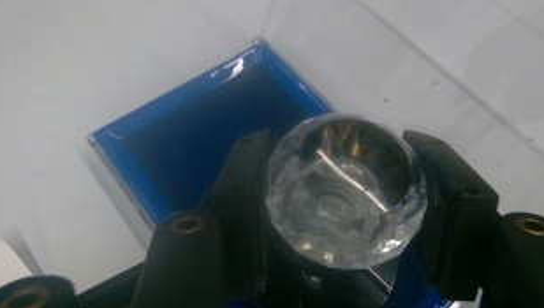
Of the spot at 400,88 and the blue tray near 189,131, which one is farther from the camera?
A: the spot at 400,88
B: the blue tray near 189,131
A
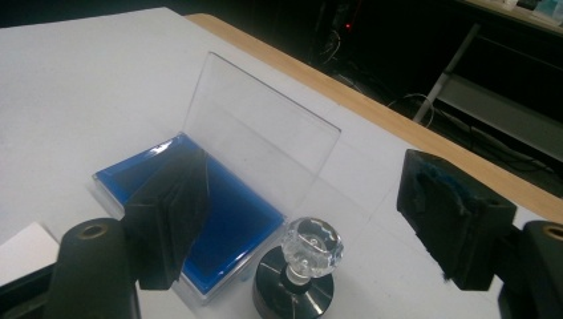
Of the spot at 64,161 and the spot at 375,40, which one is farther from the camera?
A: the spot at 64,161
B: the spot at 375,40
B
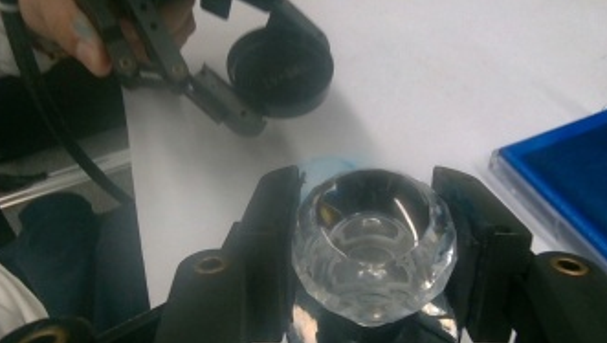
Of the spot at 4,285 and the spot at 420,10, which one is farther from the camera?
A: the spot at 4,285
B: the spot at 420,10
B
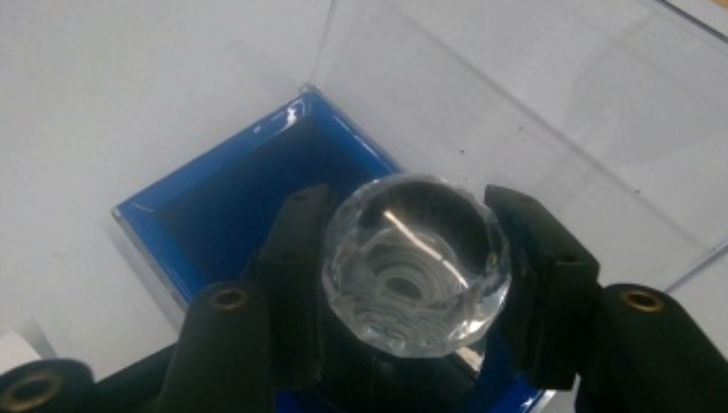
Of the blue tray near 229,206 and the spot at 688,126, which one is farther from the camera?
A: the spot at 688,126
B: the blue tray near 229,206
A
